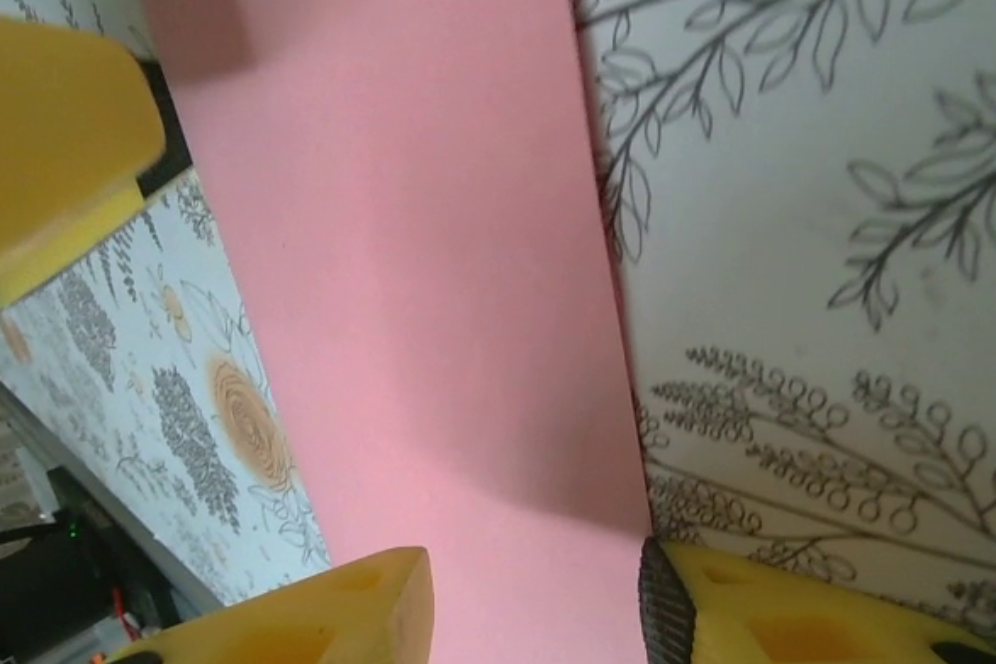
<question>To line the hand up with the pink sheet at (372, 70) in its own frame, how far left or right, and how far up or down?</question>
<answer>2.4 cm to the left, 6.4 cm up</answer>
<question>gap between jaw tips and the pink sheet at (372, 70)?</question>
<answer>7.5 cm</answer>
